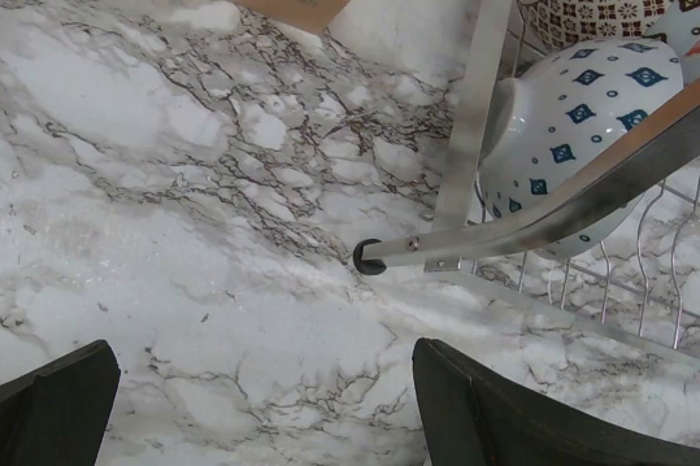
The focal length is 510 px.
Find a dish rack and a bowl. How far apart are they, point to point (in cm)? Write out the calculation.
Dish rack: pixel (629, 292), depth ≈ 41.7 cm
Bowl: pixel (594, 1), depth ≈ 26.7 cm
Offset in the image plane ≈ 19.6 cm
Depth offset = 41.7 - 26.7 = 15.0 cm
Distance = √(offset in the image plane² + depth offset²) = √(19.6² + 15.0²) = 24.7 cm
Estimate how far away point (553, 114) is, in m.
0.242
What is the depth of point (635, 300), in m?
0.419
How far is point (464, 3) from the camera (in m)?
0.357
